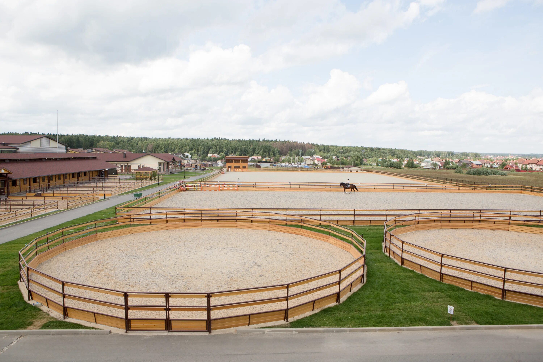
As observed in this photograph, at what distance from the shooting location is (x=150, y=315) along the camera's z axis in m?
9.47

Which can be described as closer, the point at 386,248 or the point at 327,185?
the point at 386,248

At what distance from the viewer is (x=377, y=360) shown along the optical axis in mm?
7344

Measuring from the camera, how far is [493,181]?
66000 millimetres

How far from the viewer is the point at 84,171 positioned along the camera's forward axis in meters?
50.2

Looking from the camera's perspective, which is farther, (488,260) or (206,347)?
(488,260)

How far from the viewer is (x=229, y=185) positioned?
43.3 m

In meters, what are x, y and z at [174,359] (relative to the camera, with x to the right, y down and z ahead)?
(-2.28, 4.20, 7.21)

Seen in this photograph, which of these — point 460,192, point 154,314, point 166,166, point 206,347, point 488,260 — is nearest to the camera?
point 206,347

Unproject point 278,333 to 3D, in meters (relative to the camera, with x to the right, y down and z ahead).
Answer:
(0.19, 4.15, 8.32)

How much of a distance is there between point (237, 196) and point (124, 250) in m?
20.8

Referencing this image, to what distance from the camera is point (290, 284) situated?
9.09 meters

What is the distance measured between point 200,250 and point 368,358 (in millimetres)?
10677

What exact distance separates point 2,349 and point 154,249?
884 centimetres

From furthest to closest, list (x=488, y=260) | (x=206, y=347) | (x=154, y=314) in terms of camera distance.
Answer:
(x=488, y=260) > (x=154, y=314) > (x=206, y=347)

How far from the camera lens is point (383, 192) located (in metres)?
42.9

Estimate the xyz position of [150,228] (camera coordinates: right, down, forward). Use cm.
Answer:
(-814, 318, 2058)

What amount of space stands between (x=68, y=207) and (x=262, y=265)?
24.0 meters

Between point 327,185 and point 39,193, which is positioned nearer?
point 39,193

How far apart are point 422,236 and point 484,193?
107 ft

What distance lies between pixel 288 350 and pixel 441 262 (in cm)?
737

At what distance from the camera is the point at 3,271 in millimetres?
12734

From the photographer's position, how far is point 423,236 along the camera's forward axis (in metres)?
19.3
